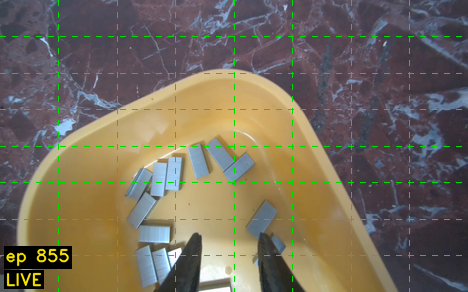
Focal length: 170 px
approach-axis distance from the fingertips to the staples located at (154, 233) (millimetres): 32
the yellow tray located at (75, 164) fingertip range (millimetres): 101
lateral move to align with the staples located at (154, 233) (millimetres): left 60
